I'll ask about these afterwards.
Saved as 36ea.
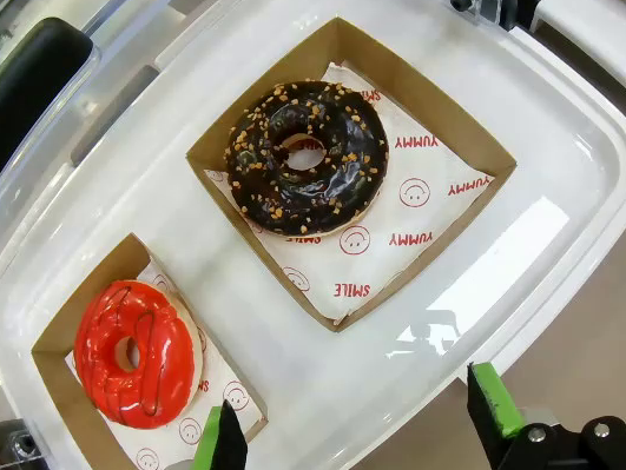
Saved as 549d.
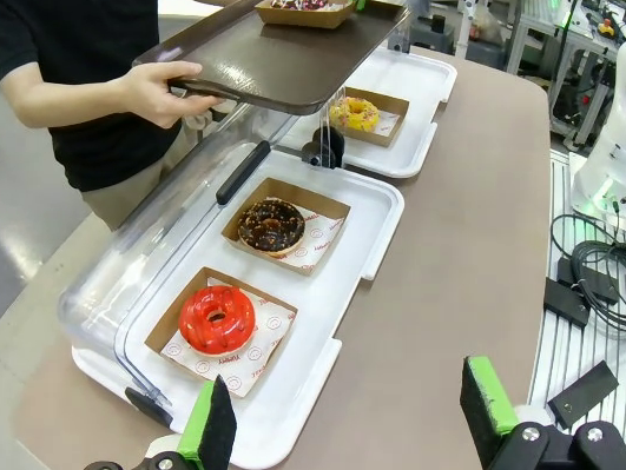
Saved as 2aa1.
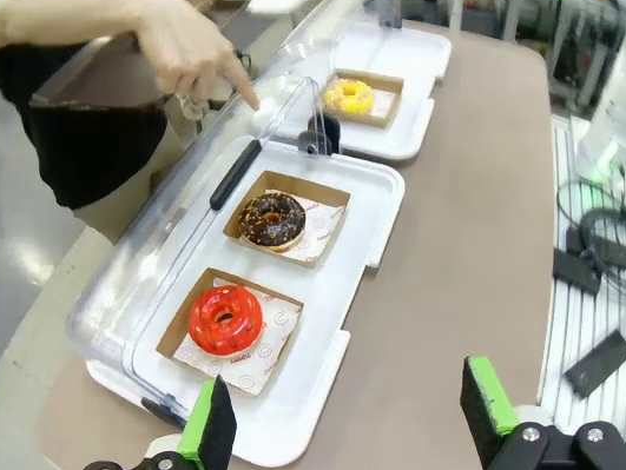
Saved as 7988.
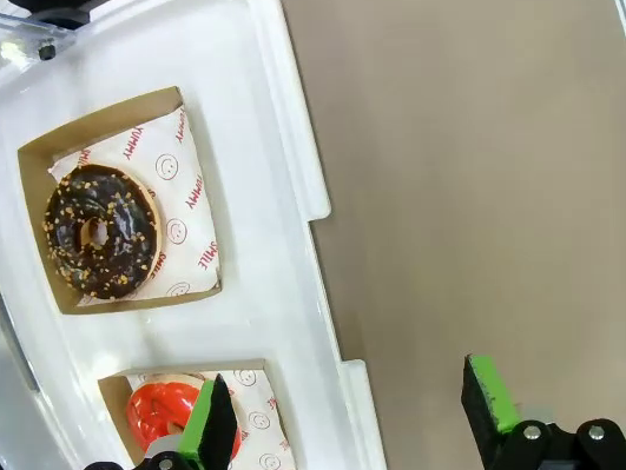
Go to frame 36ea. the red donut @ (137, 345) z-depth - 23 centimetres
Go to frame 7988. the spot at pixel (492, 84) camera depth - 25 centimetres
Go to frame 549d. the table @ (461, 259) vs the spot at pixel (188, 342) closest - the spot at pixel (188, 342)
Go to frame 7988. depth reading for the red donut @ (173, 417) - 28 centimetres
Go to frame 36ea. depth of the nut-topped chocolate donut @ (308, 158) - 24 centimetres
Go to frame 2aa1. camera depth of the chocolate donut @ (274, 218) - 59 centimetres
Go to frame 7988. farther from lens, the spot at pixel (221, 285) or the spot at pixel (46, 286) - the spot at pixel (46, 286)
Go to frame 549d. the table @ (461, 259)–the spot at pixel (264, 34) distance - 44 centimetres
